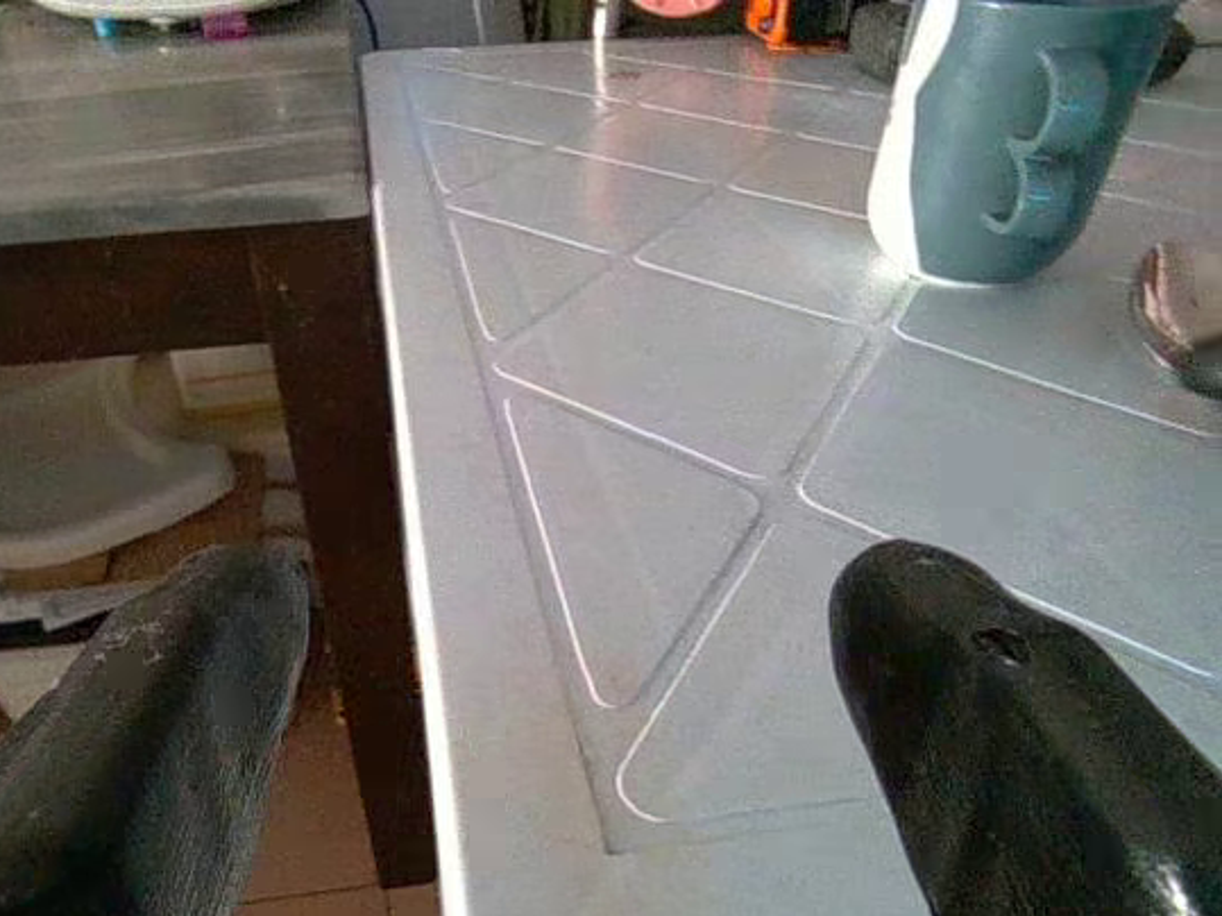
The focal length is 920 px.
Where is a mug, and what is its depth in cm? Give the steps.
Position in the image: (1012, 91)
Opposite edges: (893, 99), (1111, 155)
Size in the image = √((1111 − 893)² + (155 − 99)²) = 225 px
Physical size ≈ 7.2 cm
Distance = focal length × physical size / size in the image = 920 × 7.2 / 225 = 29.4 cm
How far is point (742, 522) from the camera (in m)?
0.230
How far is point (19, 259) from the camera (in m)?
0.449
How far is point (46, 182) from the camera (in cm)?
45.0
